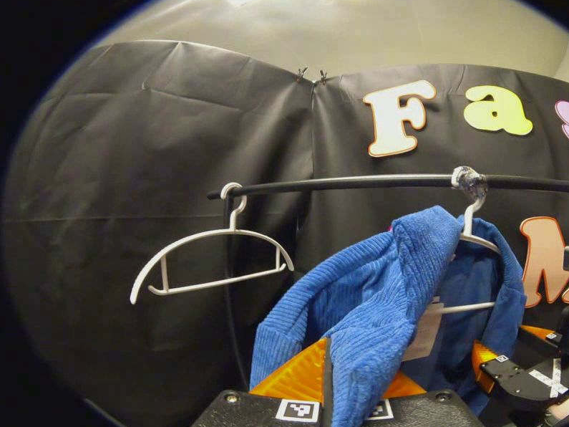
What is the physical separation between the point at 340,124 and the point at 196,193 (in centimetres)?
61.6

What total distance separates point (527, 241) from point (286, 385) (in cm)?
65.4

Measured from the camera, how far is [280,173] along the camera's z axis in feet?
2.494

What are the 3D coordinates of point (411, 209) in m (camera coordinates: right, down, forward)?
(0.367, -0.019, 0.591)

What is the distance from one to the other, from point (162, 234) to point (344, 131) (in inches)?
28.68

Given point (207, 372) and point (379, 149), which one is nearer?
point (207, 372)

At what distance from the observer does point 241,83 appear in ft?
2.289

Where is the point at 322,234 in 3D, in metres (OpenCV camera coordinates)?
(0.133, 0.084, 0.793)

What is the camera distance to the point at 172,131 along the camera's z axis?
0.525 metres

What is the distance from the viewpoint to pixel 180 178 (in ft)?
1.751

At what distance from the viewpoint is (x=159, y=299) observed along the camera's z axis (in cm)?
46.2

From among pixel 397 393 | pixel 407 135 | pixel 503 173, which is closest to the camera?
pixel 397 393

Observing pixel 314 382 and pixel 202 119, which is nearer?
pixel 314 382

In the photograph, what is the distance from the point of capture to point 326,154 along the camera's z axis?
848 mm

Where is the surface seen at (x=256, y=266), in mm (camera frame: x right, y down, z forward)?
(-91, 181, 689)

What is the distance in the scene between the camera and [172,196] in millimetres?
514

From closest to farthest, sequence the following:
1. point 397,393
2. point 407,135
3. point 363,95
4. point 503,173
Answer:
point 397,393, point 503,173, point 407,135, point 363,95

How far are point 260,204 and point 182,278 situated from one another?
34.0cm

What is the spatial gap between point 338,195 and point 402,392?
74.8cm

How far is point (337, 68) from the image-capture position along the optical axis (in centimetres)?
97.3

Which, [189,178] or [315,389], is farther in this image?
[189,178]

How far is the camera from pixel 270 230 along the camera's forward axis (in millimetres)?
737

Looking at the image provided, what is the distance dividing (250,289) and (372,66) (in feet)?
3.979
